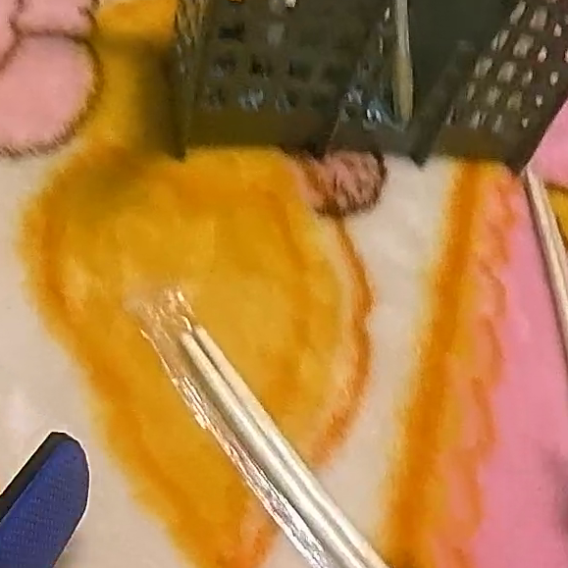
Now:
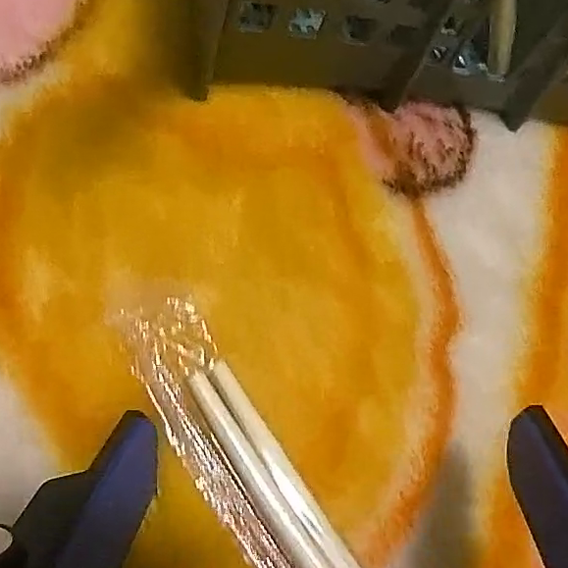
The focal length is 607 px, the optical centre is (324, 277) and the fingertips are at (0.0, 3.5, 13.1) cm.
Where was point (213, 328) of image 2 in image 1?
[196, 309]
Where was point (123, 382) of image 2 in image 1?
[139, 343]
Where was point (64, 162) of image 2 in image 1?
[89, 203]
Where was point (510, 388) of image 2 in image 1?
[414, 345]
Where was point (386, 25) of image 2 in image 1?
[307, 96]
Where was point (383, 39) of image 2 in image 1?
[307, 106]
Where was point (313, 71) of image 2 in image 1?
[260, 133]
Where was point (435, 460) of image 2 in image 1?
[357, 394]
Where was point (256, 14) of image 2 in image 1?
[216, 96]
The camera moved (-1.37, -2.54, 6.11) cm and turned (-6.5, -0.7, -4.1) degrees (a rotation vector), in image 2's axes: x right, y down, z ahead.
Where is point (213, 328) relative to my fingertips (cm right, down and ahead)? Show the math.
In image 1: (196, 309)
Lens distortion: small
Corrected for the turn = (196, 309) rotated by (6.5, 0.7, 4.1) degrees = (204, 231)
Disparity in y = 231 - 328 = -97 px
Pixels from centre = 231 - 277 = -46 px
Depth = (focal length * move down - pixels from centre * move ahead) / disparity = (607 * (-2.54) - (-46) * 6.11) / (-97) = (-1541.78 - (-281.06)) / (-97) = -1260.72 / (-97) = 13.0 cm
Right of the camera = (x - centre x) * depth / focal length = (213 - 324) * 13.0 / 607 = -2.4 cm
Down from the camera = (y - centre y) * depth / focal length = (328 - 277) * 13.0 / 607 = 1.1 cm
Offset = (right, down, depth) - fingertips = (-2.4, 1.1, 13.0) - (0.0, 3.5, 13.1) = (-2.4, -2.4, -0.1) cm
Between the fingers? no
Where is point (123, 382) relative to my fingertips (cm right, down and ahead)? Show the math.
In image 1: (139, 343)
Lens distortion: small
Corrected for the turn = (139, 343) rotated by (6.5, 0.7, 4.1) degrees = (146, 261)
Disparity in y = 261 - 382 = -121 px
Pixels from centre = 261 - 277 = -16 px
Depth = (focal length * move down - pixels from centre * move ahead) / disparity = (607 * (-2.54) - (-16) * 6.11) / (-121) = (-1541.78 - (-97.76)) / (-121) = -1444.02 / (-121) = 11.9 cm
Right of the camera ~ -4.1 cm
Down from the camera ~ 2.1 cm
Offset = (right, down, depth) - fingertips = (-4.1, 2.1, 11.9) - (0.0, 3.5, 13.1) = (-4.1, -1.4, -1.2) cm
Between the fingers? maybe
